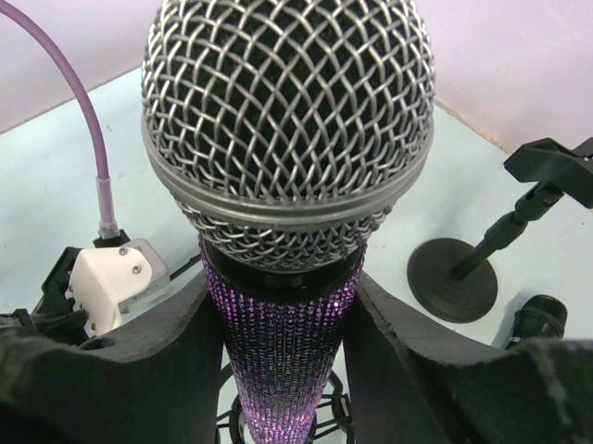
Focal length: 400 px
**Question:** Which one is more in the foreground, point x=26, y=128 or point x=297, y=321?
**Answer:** point x=297, y=321

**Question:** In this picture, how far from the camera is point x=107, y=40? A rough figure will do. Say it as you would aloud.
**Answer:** sixty-four centimetres

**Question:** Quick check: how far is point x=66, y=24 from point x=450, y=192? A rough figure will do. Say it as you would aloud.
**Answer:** sixty-one centimetres

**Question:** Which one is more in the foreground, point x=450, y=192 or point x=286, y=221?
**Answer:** point x=286, y=221

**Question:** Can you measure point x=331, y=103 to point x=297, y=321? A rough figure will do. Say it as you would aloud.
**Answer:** six centimetres

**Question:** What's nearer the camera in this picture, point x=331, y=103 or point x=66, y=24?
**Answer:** point x=331, y=103

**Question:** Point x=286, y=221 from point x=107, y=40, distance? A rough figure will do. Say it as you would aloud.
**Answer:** seventy-one centimetres

